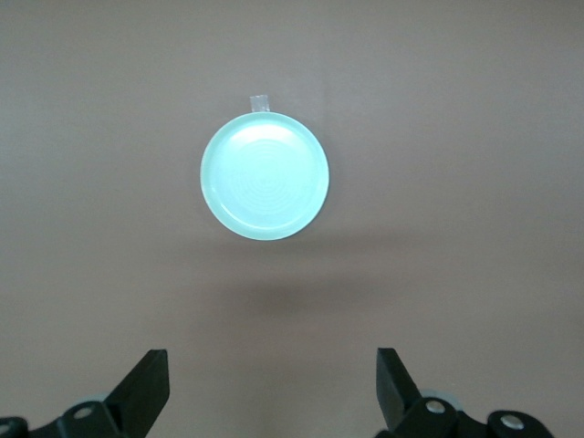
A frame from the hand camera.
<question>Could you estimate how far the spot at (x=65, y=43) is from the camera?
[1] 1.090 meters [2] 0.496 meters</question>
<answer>[2]</answer>
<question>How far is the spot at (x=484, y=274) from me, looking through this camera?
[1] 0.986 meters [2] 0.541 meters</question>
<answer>[2]</answer>
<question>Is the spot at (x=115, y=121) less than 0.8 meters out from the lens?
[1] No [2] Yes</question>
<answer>[2]</answer>
